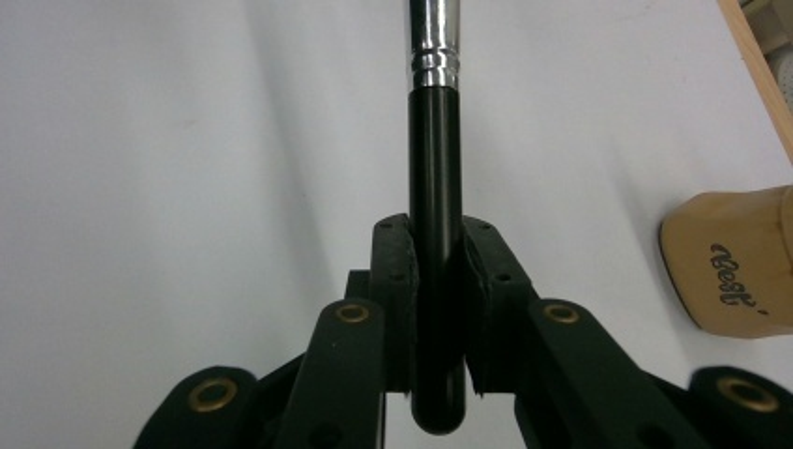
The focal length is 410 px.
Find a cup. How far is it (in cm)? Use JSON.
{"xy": [739, 272], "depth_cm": 20.3}
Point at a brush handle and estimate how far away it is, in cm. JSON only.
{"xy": [436, 234], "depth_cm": 8.4}
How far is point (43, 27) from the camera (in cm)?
14.8
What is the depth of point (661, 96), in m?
0.284
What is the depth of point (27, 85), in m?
0.142
